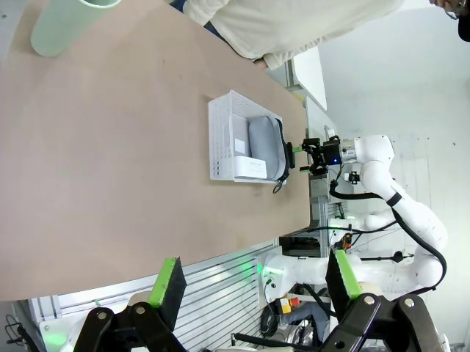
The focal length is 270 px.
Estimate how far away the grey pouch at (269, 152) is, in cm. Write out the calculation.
True size ~ 22.3 cm
Edges: (263, 117), (276, 192)
Size in pixels = sqrt((276 - 263)**2 + (192 - 117)**2) = 76 px
Distance = focal length * true size / size in pixels = 270 * 22.3 / 76 = 79.2 cm
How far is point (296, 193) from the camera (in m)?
1.064
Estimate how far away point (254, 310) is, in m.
1.004
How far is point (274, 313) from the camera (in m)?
1.085
